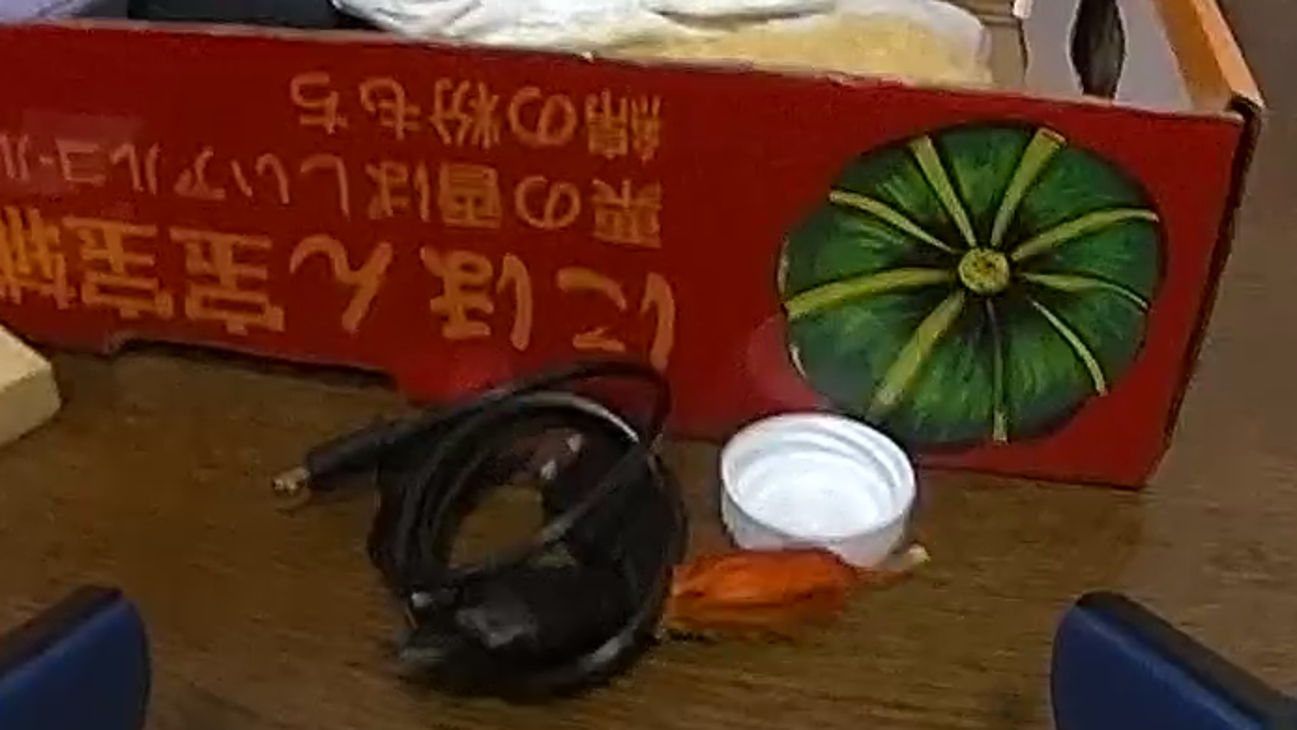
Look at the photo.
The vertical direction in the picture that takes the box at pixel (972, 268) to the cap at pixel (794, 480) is down.
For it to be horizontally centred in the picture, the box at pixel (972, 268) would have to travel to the left.
